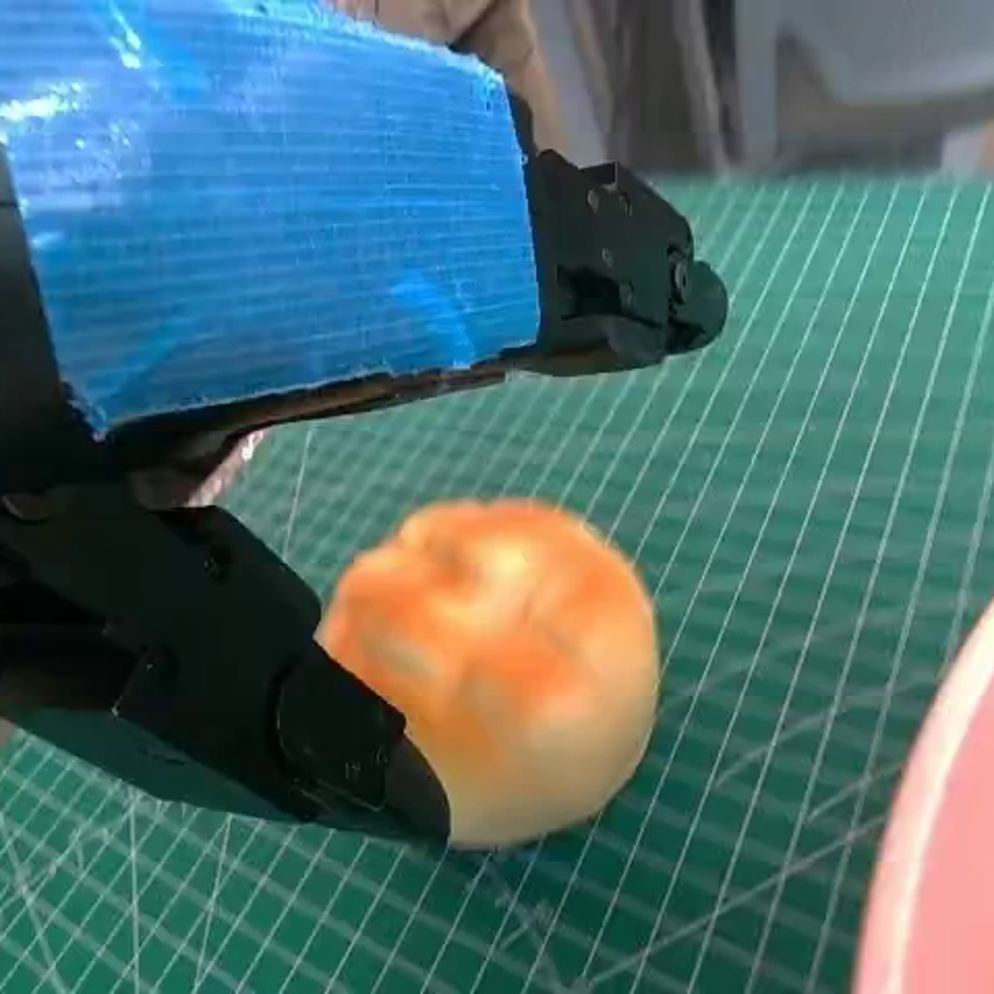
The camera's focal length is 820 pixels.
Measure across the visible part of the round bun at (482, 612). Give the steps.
Physical size ≈ 7.5 cm
Edge pixels: (415, 511), (608, 801)
Size in pixels = √((608 - 415)² + (801 - 511)²) = 348 px
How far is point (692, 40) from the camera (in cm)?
84.0
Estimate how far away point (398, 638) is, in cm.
15.7
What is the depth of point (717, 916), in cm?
15.2
